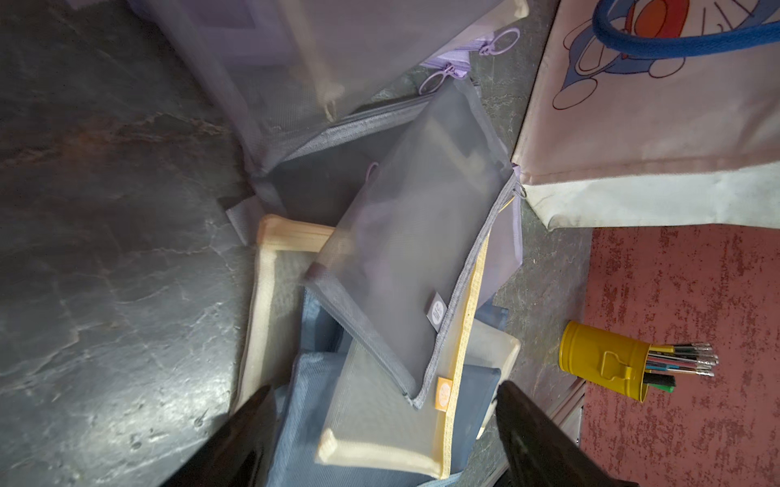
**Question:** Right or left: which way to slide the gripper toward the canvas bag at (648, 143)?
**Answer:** right

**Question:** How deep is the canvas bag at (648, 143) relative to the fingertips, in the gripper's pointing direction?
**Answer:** 19.3 centimeters

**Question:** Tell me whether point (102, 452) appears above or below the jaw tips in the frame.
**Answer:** below

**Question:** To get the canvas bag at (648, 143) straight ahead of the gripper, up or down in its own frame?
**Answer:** up

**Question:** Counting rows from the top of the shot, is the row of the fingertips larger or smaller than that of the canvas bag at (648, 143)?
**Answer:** larger

